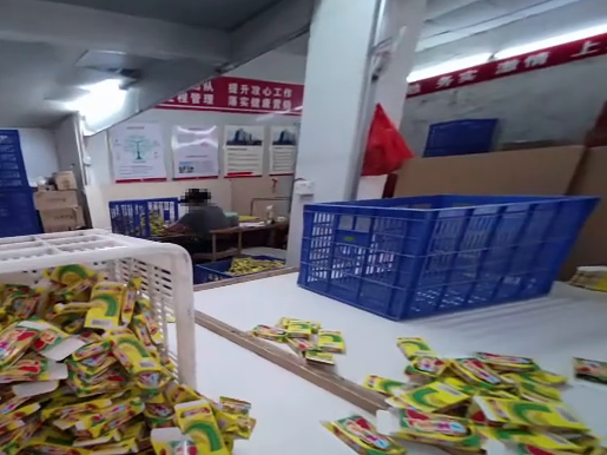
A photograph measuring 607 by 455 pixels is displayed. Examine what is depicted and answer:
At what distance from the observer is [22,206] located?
79.58 inches

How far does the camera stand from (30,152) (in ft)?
15.77

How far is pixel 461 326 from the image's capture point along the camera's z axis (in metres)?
1.22

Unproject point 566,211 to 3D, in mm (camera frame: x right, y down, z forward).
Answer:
(728, -29, 1525)

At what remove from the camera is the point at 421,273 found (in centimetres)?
124.5

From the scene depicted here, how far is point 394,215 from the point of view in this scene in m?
1.24

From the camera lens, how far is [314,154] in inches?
86.01

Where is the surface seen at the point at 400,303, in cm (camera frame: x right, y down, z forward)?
(27.8, 30.5, 126.2)

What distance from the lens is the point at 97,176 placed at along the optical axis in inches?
186.00

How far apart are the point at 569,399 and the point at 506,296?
0.71 meters

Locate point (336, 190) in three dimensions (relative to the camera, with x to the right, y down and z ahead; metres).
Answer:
(0.137, -0.232, 2.166)

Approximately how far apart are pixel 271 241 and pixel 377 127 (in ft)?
9.80

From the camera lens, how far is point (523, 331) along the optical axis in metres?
1.16

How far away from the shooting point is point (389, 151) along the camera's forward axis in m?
2.11
